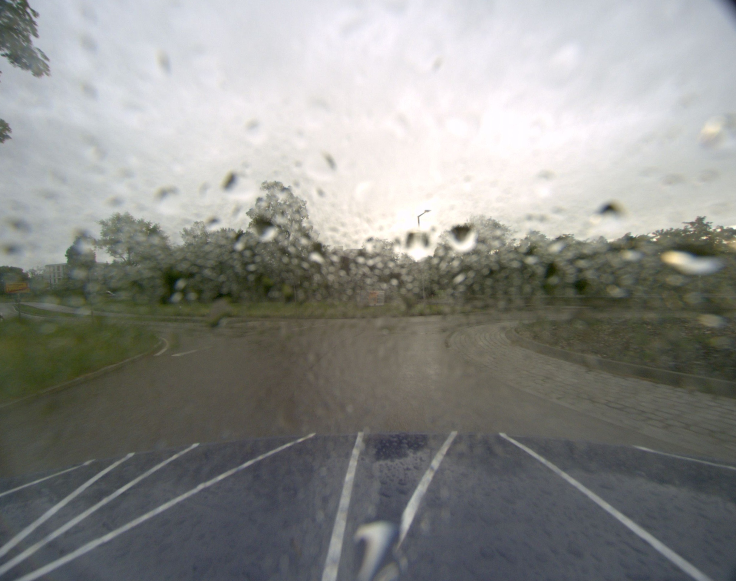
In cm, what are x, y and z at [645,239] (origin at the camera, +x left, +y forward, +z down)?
(-2728, 2796, -503)

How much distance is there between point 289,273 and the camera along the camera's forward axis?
5006cm

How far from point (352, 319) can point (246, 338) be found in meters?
10.0

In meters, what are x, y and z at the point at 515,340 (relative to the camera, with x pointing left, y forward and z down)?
(-4.52, 8.58, 1.54)

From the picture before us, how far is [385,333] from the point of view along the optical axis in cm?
1252

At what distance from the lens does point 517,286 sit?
4594 centimetres

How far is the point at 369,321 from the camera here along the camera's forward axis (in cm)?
1946

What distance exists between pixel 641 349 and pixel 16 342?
16912 millimetres

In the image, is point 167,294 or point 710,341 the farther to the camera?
point 167,294

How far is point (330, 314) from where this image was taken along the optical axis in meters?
22.0

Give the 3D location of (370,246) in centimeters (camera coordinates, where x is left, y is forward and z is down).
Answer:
(-39, 7037, -1122)

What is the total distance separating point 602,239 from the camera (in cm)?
3186

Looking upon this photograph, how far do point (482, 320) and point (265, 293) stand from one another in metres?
43.7

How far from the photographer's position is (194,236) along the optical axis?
53939 millimetres

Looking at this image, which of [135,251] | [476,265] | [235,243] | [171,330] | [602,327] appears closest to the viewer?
[602,327]

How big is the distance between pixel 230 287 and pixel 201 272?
223 inches

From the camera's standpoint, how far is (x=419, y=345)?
9.05 metres

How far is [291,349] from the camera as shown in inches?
354

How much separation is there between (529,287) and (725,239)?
18.3m

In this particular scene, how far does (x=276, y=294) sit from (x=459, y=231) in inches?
1417

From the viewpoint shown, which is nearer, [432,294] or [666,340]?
[666,340]

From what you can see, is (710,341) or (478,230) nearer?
(710,341)

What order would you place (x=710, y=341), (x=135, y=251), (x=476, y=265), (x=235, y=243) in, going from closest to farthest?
1. (x=710, y=341)
2. (x=476, y=265)
3. (x=235, y=243)
4. (x=135, y=251)
